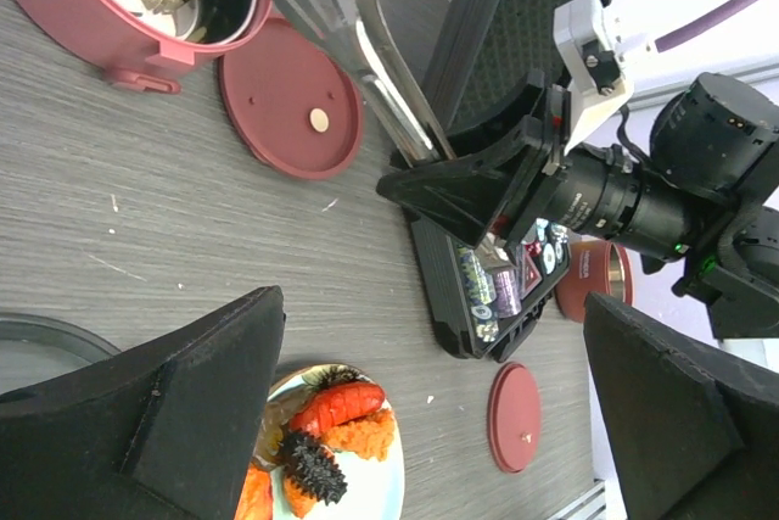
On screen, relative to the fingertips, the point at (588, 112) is higher.
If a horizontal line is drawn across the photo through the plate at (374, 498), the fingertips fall above it.
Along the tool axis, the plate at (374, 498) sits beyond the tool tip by 33 mm.
